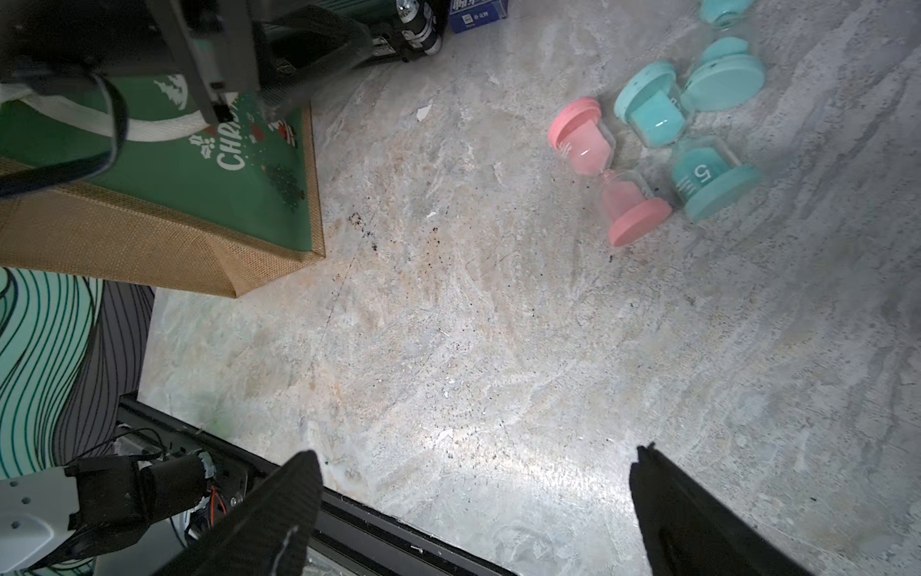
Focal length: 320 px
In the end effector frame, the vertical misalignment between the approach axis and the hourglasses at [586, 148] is 64 millimeters up.
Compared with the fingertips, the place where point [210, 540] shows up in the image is lower.
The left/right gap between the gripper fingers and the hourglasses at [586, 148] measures 89 millimeters right.
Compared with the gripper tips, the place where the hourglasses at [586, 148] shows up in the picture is higher.
